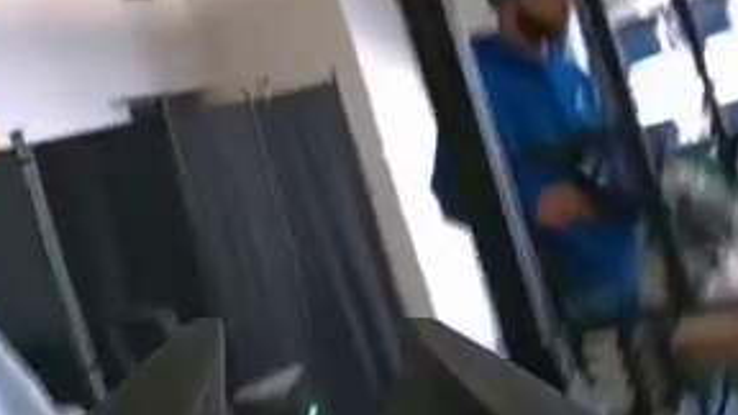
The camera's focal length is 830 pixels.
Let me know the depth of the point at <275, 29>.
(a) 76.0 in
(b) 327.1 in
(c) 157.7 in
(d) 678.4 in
(c)
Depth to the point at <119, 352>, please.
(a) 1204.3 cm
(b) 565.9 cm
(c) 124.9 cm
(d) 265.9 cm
(d)
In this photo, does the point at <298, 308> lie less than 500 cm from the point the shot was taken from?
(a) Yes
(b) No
(a)
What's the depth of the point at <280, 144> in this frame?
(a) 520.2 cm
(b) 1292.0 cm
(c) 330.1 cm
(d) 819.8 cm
(c)
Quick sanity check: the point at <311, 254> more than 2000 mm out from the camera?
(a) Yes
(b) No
(a)
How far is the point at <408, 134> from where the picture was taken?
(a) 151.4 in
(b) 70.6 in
(a)
